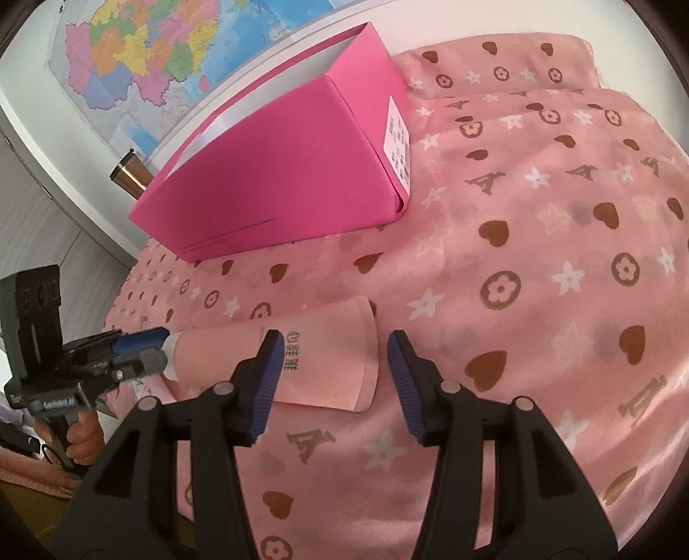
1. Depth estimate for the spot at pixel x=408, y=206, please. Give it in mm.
It's about 170 mm away.
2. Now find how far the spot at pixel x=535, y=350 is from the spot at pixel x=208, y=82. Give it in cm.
Somewhere around 55.7 cm.
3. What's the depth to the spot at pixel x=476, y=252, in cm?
Around 12.7 cm.
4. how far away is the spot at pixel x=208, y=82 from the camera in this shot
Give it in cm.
35.1 cm.
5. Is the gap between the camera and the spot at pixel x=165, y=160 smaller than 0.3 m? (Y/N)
N
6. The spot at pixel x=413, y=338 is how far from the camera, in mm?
120 mm or so.
